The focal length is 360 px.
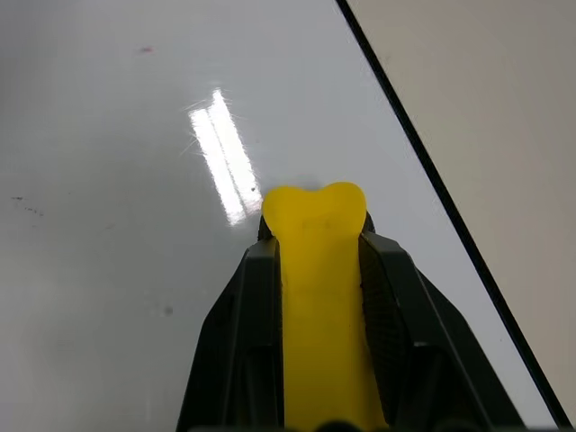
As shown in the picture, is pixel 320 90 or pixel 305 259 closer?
pixel 305 259

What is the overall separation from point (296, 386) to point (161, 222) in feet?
0.23

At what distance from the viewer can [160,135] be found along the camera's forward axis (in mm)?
126

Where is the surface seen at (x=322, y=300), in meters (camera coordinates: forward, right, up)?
(0.088, 0.010, -0.021)

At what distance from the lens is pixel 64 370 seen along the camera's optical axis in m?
0.10

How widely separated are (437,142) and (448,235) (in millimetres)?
37

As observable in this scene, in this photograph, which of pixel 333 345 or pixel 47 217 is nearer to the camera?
pixel 333 345

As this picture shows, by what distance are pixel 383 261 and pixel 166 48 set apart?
0.11m

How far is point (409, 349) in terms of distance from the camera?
62 mm

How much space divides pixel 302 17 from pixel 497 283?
12.3 centimetres

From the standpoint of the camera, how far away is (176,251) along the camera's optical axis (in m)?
0.12

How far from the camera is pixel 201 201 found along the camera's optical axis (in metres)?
0.12

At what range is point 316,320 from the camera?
8.6cm

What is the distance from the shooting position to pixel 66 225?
0.12 metres

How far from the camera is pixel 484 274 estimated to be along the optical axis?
0.12 m

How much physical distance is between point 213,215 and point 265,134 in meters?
0.04

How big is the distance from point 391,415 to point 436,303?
0.077 ft

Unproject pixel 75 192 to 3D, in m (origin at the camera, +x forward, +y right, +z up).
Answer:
(0.118, -0.070, 0.008)

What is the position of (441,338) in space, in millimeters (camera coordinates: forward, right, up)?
(62, 28, -22)

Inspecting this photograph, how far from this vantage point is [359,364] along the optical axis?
82 mm

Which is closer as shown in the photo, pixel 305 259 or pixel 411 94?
pixel 305 259
